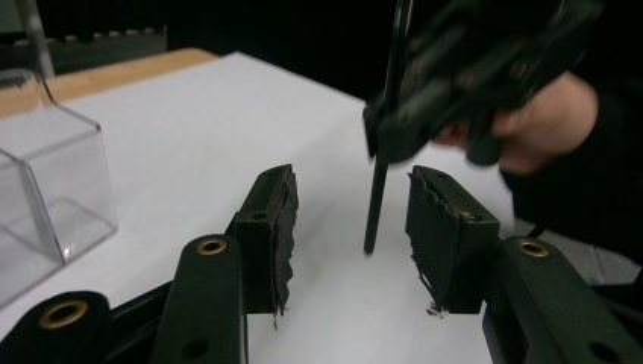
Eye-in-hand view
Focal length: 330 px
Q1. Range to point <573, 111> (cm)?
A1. 20.1

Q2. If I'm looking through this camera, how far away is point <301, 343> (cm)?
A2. 21.0

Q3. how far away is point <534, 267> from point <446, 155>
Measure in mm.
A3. 425

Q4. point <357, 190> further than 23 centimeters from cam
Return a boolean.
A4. true

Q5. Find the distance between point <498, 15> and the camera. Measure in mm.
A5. 170

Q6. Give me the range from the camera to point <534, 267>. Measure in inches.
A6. 2.4

